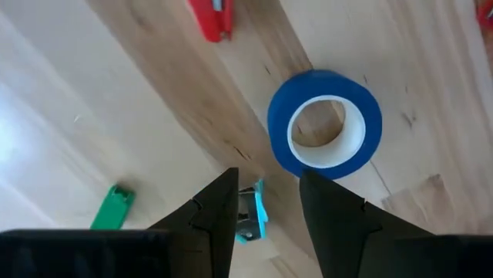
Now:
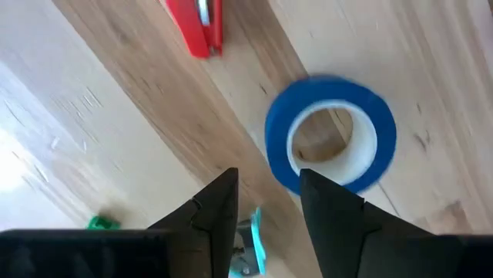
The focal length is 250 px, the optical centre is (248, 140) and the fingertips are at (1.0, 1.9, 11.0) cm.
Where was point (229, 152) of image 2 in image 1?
[235, 128]
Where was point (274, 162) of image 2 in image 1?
[275, 145]
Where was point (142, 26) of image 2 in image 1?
[158, 10]
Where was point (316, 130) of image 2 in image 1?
[315, 112]
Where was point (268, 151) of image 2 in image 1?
[270, 134]
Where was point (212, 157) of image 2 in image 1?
[219, 132]
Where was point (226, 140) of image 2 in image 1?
[232, 117]
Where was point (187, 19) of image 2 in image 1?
[201, 5]
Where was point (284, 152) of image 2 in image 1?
[285, 137]
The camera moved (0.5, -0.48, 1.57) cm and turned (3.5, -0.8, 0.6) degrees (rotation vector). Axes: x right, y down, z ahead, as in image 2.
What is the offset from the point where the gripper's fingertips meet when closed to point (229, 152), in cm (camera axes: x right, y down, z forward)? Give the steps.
Match in image 1: (235, 128)
Lens distortion: small
With the camera's turn undone = (235, 128) rotated by (-3.5, 0.8, -0.6) degrees = (238, 143)
Parallax in x = 238 - 229 = 9 px, too small to triangulate
Depth ~ 14.6 cm
Right of the camera = (x - centre x) * depth / focal length = (229 - 248) * 14.6 / 250 = -1.1 cm
Down from the camera = (y - centre y) * depth / focal length = (152 - 140) * 14.6 / 250 = 0.7 cm
From the fingertips = (right, down, depth) - fingertips = (-1.1, 0.7, 14.6) - (1.0, 1.9, 11.0) = (-2.1, -1.2, 3.6) cm
Would the fingertips close on that exact spot? no
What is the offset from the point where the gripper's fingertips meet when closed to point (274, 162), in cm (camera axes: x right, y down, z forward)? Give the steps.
Match in image 1: (275, 145)
Lens distortion: small
With the camera's turn undone = (275, 145) rotated by (-3.5, 0.8, -0.6) degrees = (279, 160)
Parallax in x = 279 - 274 = 5 px, too small to triangulate
Depth ~ 12.2 cm
Right of the camera = (x - centre x) * depth / focal length = (274 - 248) * 12.2 / 250 = 1.3 cm
Down from the camera = (y - centre y) * depth / focal length = (162 - 140) * 12.2 / 250 = 1.1 cm
From the fingertips = (right, down, depth) - fingertips = (1.3, 1.1, 12.2) - (1.0, 1.9, 11.0) = (0.3, -0.8, 1.2) cm
Would the fingertips close on that exact spot? maybe
